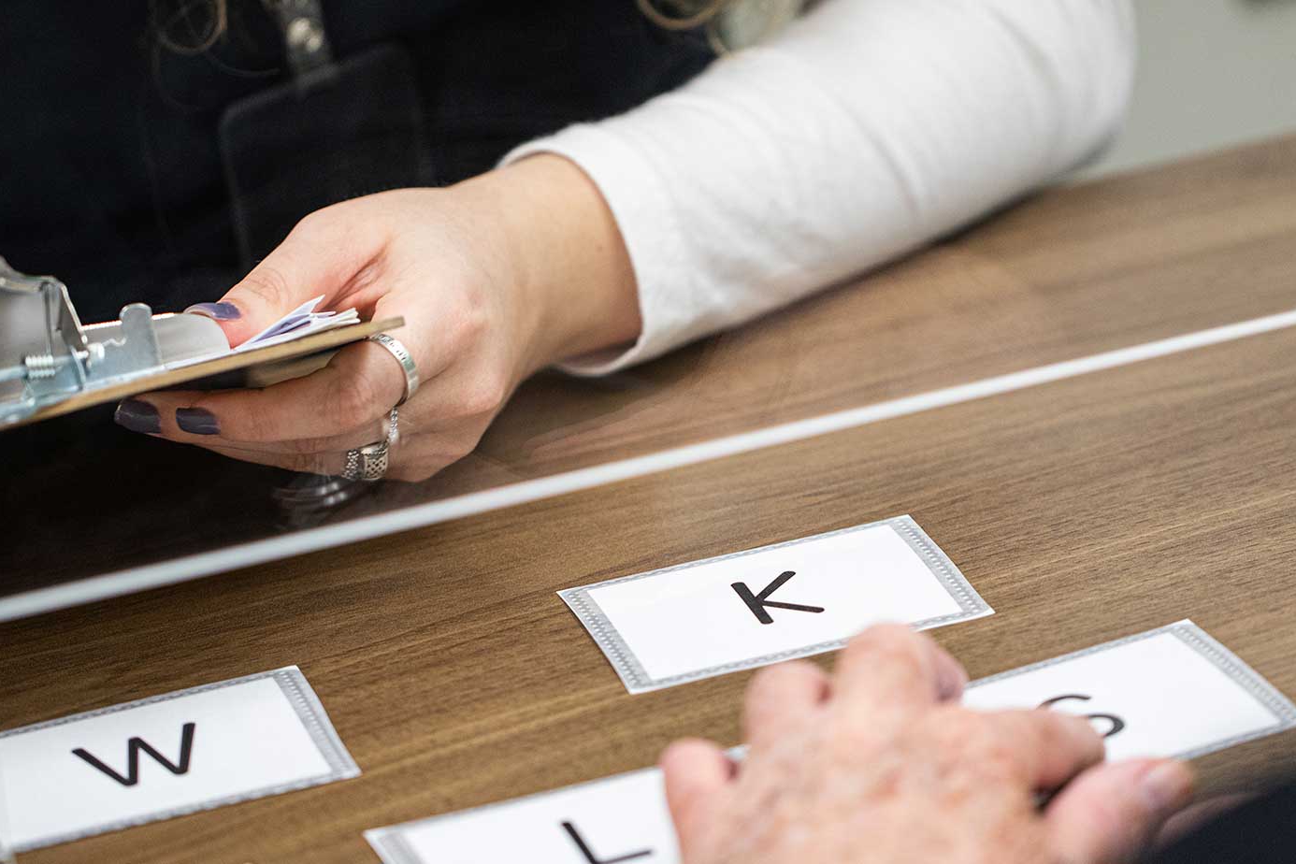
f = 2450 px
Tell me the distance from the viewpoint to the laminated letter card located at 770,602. Approximately 0.748 m.
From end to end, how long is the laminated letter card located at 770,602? I'd say 0.113 m.
